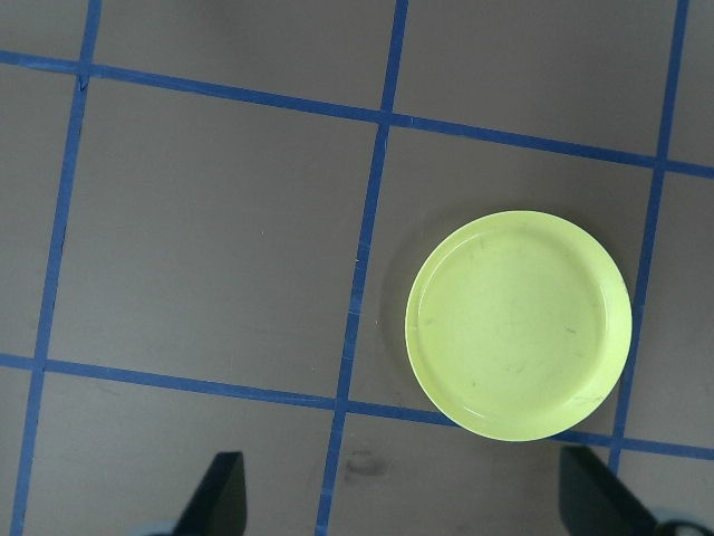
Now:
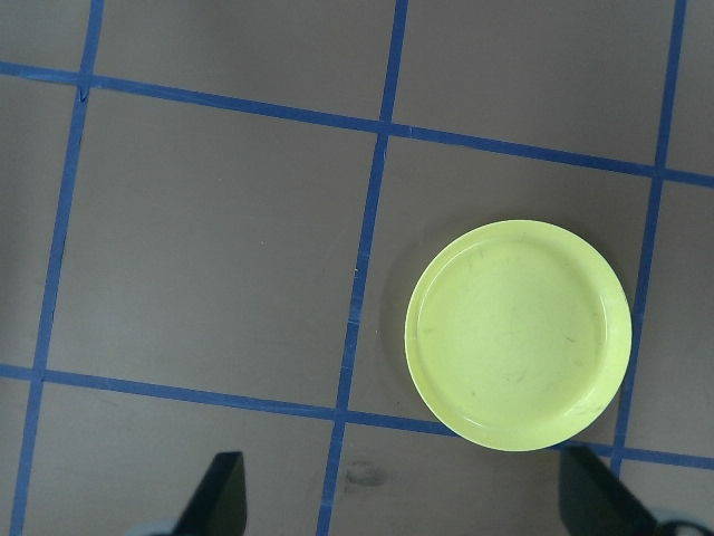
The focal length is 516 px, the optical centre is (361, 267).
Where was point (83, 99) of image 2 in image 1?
[82, 89]
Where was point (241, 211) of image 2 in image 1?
[242, 201]
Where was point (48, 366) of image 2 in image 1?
[49, 356]
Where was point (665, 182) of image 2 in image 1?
[666, 173]
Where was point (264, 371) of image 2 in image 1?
[265, 361]
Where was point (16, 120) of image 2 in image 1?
[15, 109]
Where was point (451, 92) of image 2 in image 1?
[452, 82]
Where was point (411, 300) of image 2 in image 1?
[411, 291]
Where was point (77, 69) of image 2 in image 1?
[76, 58]
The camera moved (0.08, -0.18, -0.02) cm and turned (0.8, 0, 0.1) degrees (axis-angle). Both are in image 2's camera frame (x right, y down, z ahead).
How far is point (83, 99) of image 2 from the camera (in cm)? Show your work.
In image 1: (82, 89)
Lens distortion: small
Corrected for the turn = (82, 89) rotated by (-0.8, 0, -0.1) degrees = (83, 98)
Shift in y = 98 - 99 = -1 px, too small to triangulate
Estimated depth ~ 40.7 cm
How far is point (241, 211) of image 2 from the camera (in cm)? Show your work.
In image 1: (242, 201)
Lens distortion: small
Corrected for the turn = (242, 201) rotated by (-0.8, 0, -0.1) degrees = (242, 209)
Shift in y = 209 - 211 = -2 px, too small to triangulate
Estimated depth ~ 41.5 cm
